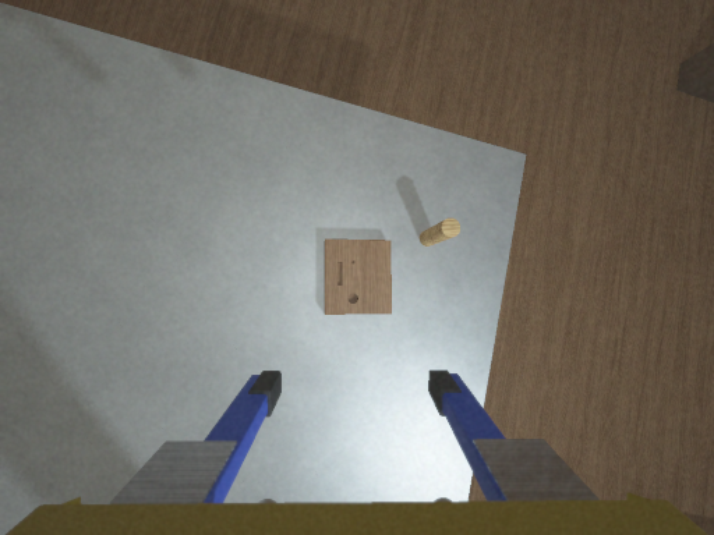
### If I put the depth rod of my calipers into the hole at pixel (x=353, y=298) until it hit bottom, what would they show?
Approx. 0.01 m

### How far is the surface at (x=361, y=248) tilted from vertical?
Approx. 90°

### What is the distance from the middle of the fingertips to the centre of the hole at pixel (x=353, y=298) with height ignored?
Approx. 0.05 m

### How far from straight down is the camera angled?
Approx. 9°

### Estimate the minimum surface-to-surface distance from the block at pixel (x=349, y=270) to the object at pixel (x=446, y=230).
Approx. 0.05 m

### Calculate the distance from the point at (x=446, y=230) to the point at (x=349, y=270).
Approx. 0.14 m

